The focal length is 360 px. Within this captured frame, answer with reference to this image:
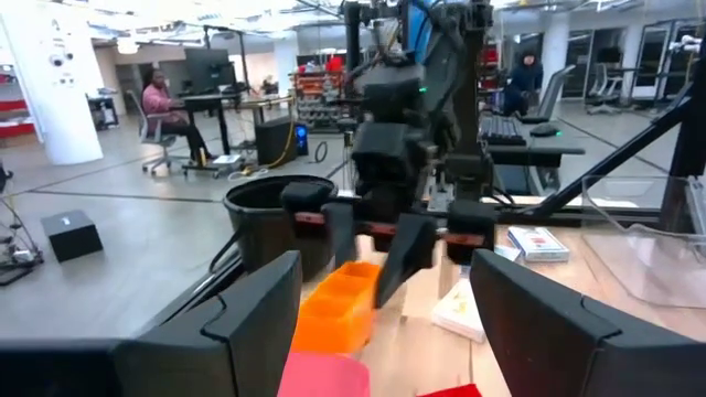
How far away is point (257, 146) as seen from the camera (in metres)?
4.315

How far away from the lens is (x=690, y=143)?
1.932 ft

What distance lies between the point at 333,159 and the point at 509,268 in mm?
4448

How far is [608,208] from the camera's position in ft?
2.267

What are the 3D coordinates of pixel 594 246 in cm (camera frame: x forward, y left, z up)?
(59.3, -39.8, -7.5)

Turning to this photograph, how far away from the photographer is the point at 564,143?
3.568ft

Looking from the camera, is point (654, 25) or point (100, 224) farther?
point (654, 25)

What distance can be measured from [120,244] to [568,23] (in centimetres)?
512.8

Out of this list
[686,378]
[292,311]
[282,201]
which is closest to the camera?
[686,378]

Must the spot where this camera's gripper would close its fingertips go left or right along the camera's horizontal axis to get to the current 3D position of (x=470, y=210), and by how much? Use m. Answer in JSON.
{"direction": "right", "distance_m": 0.079}

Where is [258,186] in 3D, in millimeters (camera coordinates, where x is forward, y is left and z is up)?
(615, 168, 25)

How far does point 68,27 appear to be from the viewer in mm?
4266

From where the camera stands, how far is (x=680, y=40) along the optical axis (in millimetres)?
4346

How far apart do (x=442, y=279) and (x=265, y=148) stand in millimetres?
4082

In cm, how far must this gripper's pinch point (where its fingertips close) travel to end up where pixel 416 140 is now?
18.9

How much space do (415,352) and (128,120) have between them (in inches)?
250.36

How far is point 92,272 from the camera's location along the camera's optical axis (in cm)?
231.4

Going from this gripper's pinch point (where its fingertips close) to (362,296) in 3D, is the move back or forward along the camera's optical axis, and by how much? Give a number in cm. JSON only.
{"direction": "forward", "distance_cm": 11.5}

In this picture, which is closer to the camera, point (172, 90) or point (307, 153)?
point (172, 90)

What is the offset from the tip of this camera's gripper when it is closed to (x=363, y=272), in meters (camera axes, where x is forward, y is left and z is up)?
(0.149, 0.005, -0.032)

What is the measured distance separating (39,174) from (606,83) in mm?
7315

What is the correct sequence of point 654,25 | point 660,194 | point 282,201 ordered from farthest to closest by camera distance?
1. point 654,25
2. point 660,194
3. point 282,201

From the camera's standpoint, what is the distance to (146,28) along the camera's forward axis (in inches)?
177.69

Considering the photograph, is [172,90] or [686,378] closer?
[686,378]

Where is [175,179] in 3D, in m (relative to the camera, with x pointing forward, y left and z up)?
(4.269, 2.161, 0.270)

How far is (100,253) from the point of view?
8.458 feet

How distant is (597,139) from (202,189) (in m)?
4.383
